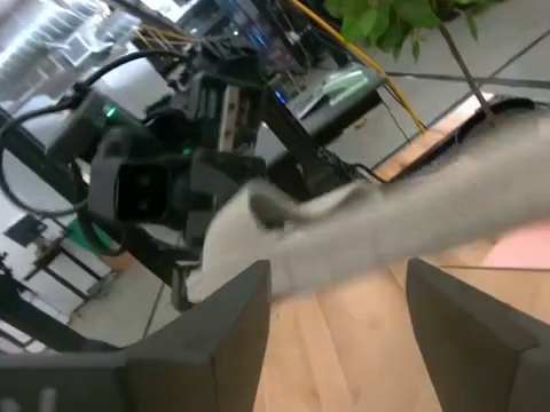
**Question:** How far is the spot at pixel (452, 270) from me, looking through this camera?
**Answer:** Around 0.46m.

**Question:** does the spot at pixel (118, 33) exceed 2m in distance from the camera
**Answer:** Yes.

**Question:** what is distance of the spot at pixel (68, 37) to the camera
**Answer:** 4.23m from the camera.

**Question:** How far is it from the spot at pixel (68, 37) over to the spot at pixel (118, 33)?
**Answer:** Looks like 0.51m.

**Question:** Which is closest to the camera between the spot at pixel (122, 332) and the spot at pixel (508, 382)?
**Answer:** The spot at pixel (508, 382), it seems.

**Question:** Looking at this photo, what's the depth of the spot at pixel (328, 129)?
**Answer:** It's roughly 0.98m from the lens.

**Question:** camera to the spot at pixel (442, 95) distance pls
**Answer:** About 2.75m from the camera.

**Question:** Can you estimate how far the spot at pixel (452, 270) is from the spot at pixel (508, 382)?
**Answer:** ~0.45m

